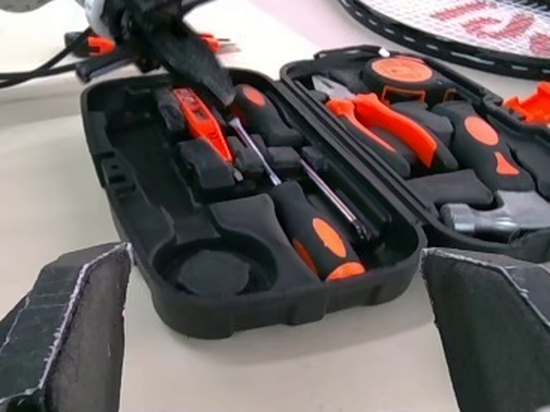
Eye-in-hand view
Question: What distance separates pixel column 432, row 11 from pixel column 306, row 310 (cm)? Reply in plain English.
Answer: Straight-line distance, pixel column 432, row 11 to pixel column 306, row 310: 53.3cm.

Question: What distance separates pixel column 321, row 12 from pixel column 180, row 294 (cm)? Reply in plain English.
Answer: Straight-line distance, pixel column 321, row 12 to pixel column 180, row 294: 52.4cm.

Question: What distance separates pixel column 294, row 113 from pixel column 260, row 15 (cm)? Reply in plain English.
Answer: Straight-line distance, pixel column 294, row 113 to pixel column 260, row 15: 29.7cm.

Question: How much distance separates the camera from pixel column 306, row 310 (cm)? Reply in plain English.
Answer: Pixel column 306, row 310 is at a depth of 26.0cm.

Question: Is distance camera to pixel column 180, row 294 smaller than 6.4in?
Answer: No.

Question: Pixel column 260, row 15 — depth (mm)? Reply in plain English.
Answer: In this image, the depth of pixel column 260, row 15 is roughly 660mm.

